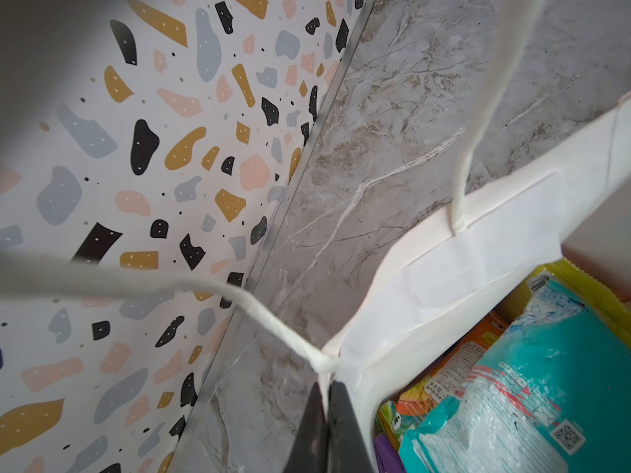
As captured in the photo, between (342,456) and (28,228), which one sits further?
(28,228)

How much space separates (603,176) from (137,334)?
421 millimetres

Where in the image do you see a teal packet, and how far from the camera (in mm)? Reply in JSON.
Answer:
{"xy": [553, 389], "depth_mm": 146}

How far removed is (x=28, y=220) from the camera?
0.754 feet

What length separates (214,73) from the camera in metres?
0.334

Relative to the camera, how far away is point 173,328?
1.186ft

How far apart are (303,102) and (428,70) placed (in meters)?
0.214

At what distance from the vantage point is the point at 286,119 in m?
0.452

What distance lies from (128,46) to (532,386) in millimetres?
406

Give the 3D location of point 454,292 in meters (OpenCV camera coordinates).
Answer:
(0.068, 0.026, 0.123)

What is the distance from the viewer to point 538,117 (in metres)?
0.335

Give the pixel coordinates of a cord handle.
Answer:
[278,323]

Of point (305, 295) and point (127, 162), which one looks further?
point (305, 295)

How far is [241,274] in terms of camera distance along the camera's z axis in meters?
0.445

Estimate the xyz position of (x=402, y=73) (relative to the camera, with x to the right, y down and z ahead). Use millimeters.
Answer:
(149, -260, 451)

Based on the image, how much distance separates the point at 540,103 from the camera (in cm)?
34.1

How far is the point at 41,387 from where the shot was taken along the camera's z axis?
0.257 m

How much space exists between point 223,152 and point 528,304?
1.198ft

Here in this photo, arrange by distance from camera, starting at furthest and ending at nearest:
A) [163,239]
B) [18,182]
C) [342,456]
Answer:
1. [163,239]
2. [18,182]
3. [342,456]
